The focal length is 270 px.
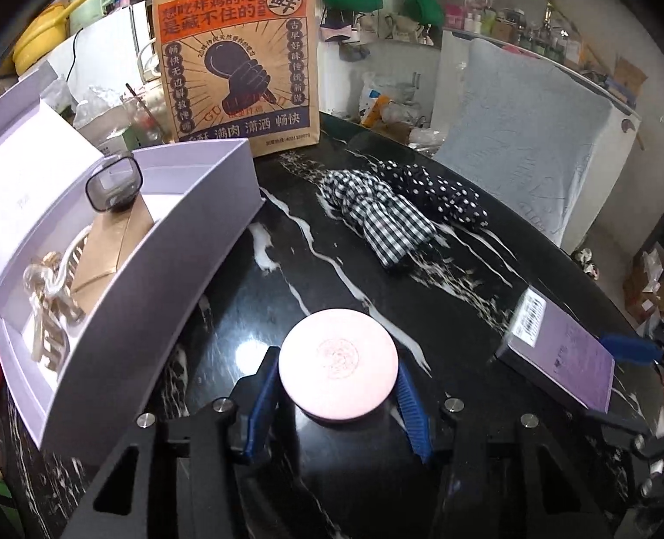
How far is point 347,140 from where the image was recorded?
291mm

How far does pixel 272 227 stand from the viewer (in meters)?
0.190

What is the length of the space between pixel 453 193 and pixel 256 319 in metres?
0.162

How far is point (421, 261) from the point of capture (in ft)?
0.548

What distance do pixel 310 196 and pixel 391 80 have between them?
2.102m

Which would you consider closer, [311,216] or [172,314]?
[172,314]

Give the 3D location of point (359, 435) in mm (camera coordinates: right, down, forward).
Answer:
(12, 74, 102)

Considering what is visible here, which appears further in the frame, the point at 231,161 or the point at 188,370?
the point at 231,161

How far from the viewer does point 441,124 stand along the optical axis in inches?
53.81

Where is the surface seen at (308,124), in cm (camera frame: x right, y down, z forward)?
(-2.6, -15.8, 25.9)

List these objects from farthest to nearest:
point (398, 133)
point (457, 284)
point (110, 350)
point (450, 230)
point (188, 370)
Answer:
point (398, 133) > point (450, 230) > point (457, 284) > point (188, 370) > point (110, 350)

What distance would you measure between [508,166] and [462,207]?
56.8 cm

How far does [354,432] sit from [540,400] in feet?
0.351

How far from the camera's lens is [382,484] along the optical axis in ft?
0.283

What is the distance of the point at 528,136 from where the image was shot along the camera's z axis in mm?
486

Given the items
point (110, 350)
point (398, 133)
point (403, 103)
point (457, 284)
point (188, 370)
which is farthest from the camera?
point (403, 103)

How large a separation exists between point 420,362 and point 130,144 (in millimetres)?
408

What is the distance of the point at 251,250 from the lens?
0.176 metres

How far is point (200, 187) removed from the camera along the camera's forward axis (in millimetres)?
135

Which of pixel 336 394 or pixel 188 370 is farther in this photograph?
pixel 188 370

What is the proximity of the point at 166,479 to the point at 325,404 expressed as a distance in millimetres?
65

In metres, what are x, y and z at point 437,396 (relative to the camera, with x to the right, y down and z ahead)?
(0.036, 0.043, 0.079)

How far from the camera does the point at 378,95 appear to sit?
5.372ft
